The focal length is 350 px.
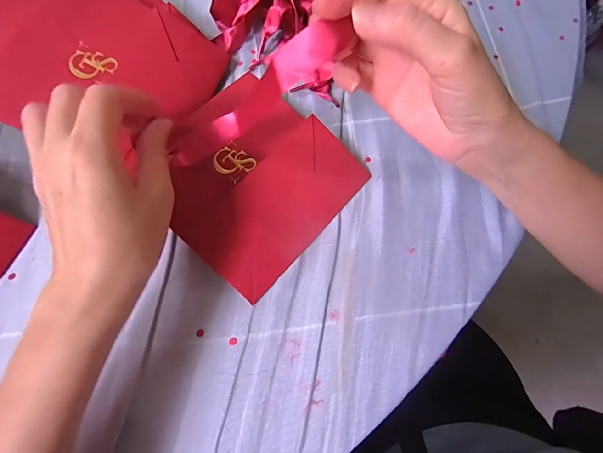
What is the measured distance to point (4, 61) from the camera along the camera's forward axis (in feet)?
0.896

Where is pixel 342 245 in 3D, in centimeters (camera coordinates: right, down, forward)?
(3.2, 1.5, 27.0)

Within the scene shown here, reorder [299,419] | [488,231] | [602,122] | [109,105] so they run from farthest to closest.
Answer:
[602,122] > [488,231] > [299,419] > [109,105]

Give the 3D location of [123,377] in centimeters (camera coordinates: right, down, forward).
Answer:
(-12.1, 10.3, 24.7)

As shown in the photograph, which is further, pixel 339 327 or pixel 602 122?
pixel 602 122

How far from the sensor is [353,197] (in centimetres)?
28.3

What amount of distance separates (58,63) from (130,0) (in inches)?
3.09

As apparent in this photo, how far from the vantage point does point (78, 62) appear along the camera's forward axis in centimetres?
27.8

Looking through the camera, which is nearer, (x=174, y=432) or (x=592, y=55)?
(x=174, y=432)

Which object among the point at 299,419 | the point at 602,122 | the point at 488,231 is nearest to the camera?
the point at 299,419

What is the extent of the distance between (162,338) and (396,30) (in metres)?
0.245

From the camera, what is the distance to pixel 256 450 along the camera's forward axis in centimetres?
23.1

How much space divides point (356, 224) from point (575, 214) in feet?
0.488

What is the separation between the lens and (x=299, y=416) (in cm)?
23.5

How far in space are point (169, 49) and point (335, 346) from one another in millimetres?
276

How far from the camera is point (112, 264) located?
18.3 cm

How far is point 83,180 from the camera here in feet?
0.582

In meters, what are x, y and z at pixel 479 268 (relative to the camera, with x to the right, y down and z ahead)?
(0.137, 0.032, 0.261)

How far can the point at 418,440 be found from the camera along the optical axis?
338 mm

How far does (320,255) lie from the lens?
0.269m

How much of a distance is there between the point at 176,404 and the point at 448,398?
1.195 feet

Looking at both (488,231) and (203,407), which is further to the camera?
(488,231)

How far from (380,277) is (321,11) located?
18.0 cm
